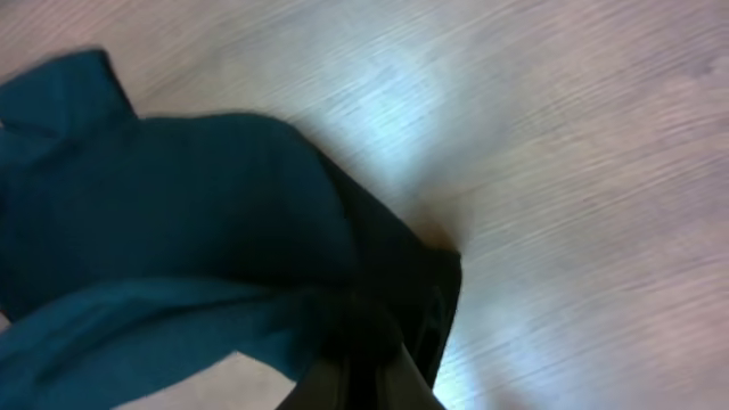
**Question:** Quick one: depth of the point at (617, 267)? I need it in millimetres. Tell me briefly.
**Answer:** Around 348mm.

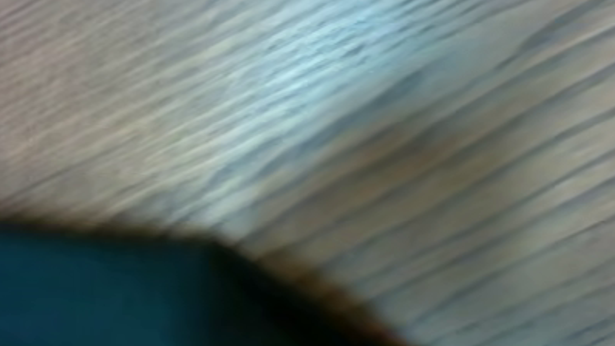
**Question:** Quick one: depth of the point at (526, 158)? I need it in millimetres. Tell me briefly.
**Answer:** Around 149mm.

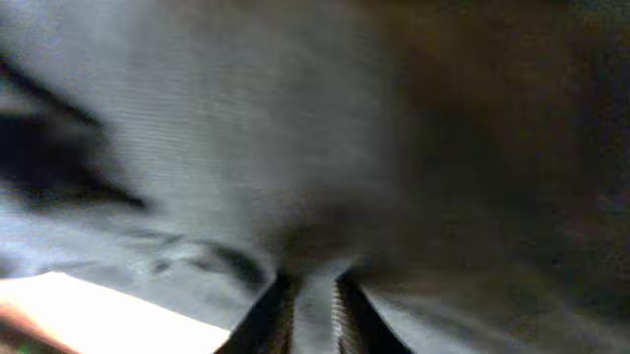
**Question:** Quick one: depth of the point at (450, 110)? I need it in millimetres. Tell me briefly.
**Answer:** Around 67mm.

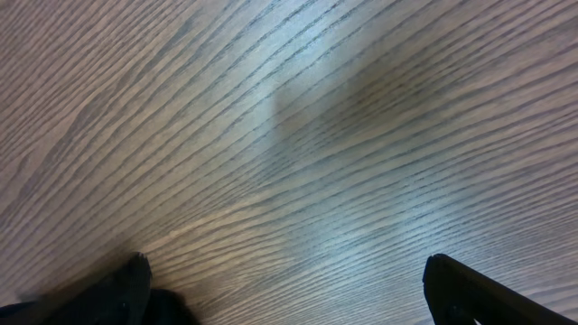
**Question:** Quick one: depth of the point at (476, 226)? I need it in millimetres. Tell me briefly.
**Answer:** Around 201mm.

